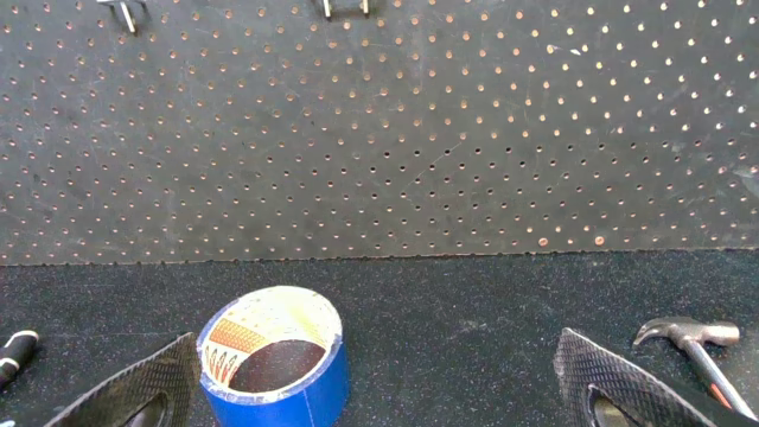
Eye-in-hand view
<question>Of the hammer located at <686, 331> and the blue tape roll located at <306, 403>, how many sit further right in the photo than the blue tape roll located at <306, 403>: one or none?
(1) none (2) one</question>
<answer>(2) one</answer>
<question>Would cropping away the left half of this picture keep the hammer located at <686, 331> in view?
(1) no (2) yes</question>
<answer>(2) yes</answer>
